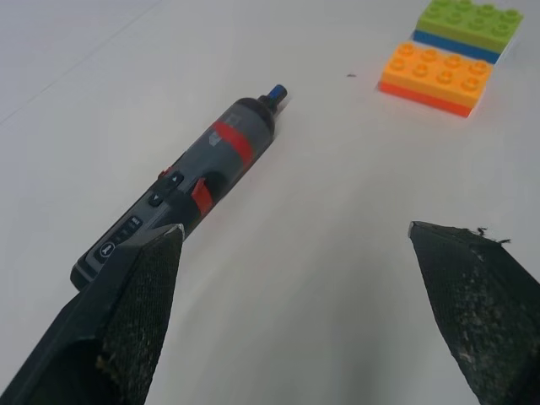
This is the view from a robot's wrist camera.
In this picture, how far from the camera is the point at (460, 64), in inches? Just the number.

8.4

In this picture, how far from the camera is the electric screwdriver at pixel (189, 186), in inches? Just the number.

7.1

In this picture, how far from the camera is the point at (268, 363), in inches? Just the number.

5.9

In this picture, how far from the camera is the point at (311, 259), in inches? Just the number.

7.0

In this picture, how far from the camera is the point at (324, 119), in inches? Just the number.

9.0

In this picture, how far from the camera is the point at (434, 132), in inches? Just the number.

8.4

